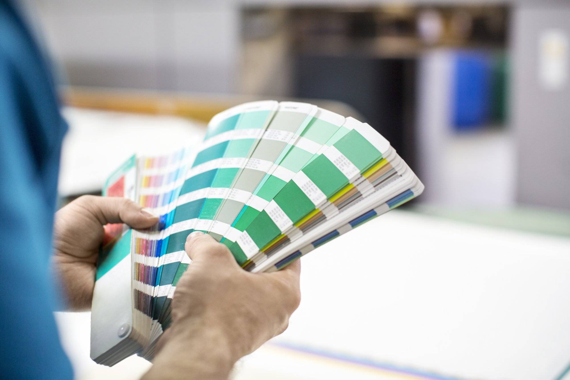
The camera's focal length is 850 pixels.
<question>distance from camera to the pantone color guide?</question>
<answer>~0.625 m</answer>
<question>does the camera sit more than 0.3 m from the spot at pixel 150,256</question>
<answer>yep</answer>
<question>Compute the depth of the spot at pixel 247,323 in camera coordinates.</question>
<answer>~0.593 m</answer>
